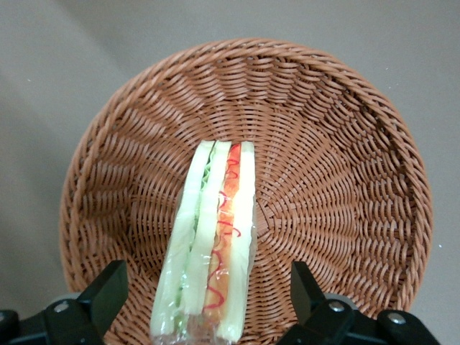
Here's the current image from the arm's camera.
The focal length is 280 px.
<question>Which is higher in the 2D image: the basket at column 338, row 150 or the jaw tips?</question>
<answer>The basket at column 338, row 150.</answer>
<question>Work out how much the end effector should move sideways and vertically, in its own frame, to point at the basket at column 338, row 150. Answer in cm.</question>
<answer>right: 11.4 and up: 5.9</answer>
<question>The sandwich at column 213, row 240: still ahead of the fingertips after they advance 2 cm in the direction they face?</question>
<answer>No.</answer>
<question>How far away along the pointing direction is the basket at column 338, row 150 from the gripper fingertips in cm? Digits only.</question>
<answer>10.9</answer>
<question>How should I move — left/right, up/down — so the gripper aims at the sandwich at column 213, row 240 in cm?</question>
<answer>right: 0.1 and up: 1.2</answer>
